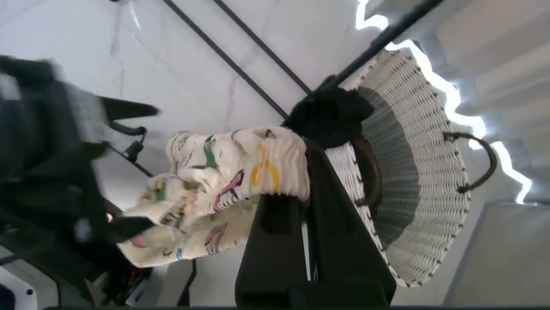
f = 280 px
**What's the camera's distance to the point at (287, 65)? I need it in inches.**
42.0 in.

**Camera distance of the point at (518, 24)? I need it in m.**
0.857 m.

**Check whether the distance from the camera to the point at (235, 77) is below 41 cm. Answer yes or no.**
No.

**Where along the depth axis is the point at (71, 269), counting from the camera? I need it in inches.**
16.2 in.

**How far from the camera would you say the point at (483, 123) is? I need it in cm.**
114.7 cm.

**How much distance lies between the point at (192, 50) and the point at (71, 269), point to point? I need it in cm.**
77.7 cm.

